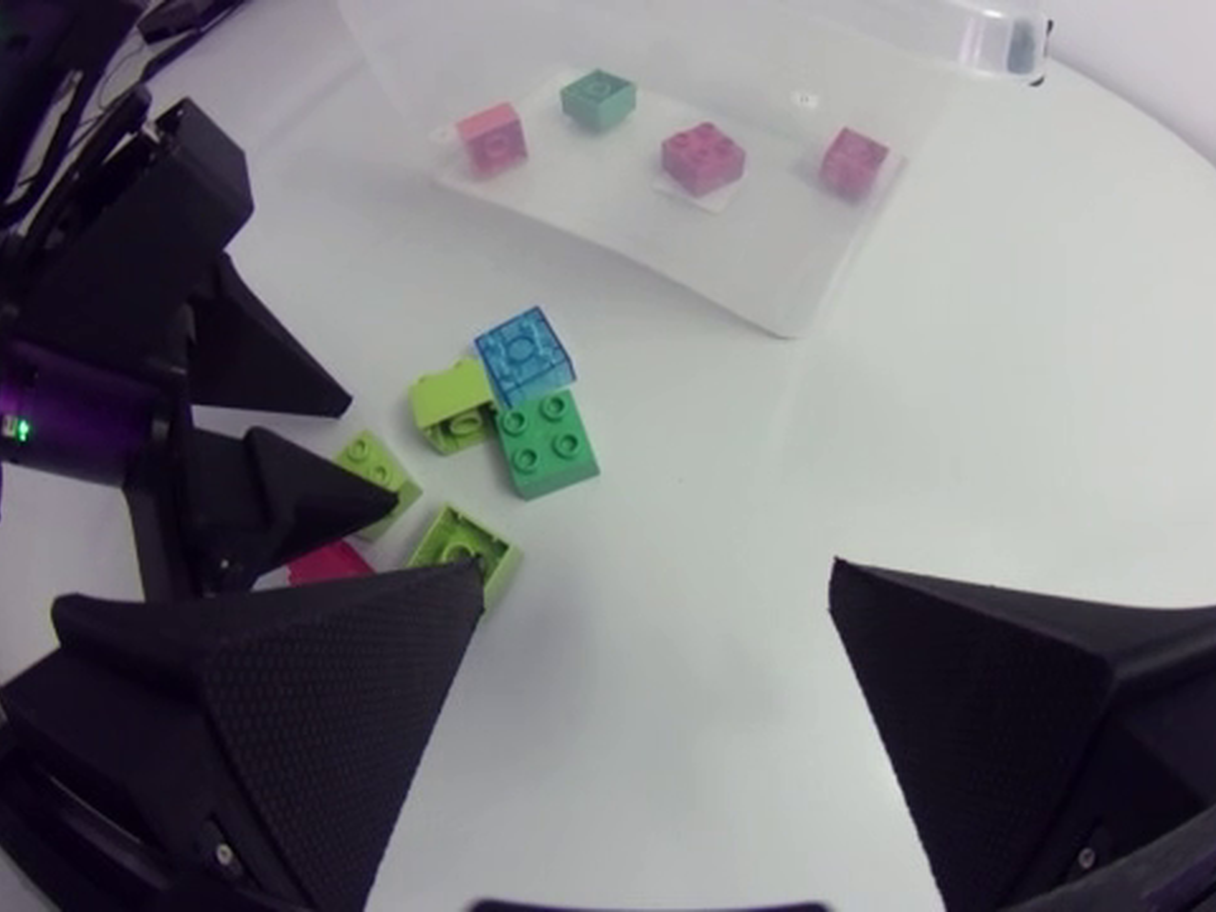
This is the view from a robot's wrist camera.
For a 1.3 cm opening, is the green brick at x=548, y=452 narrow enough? No.
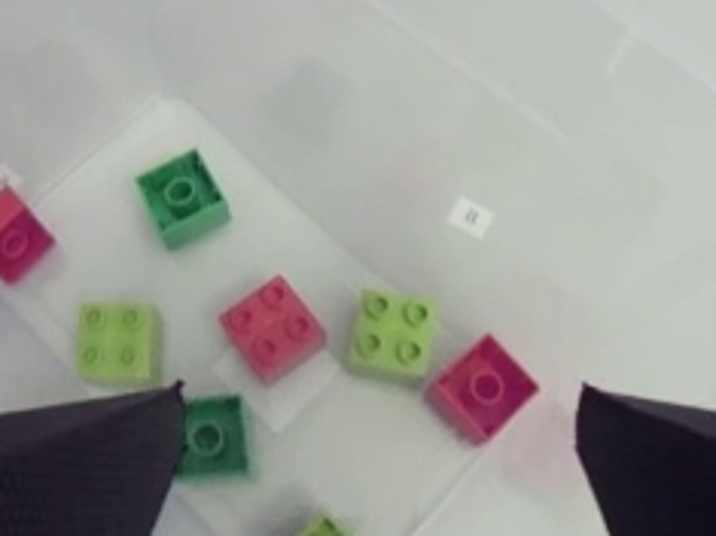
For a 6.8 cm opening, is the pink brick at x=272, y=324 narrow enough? Yes.
